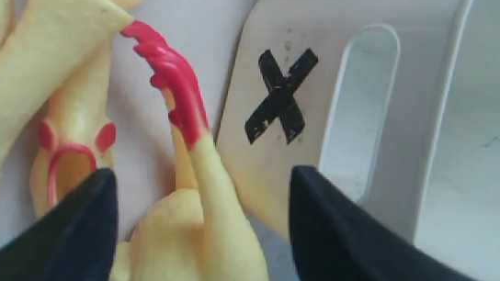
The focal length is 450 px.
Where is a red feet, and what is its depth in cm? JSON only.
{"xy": [174, 75], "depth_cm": 17.5}
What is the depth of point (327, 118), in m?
0.216
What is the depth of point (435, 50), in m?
0.180
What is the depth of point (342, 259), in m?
0.083
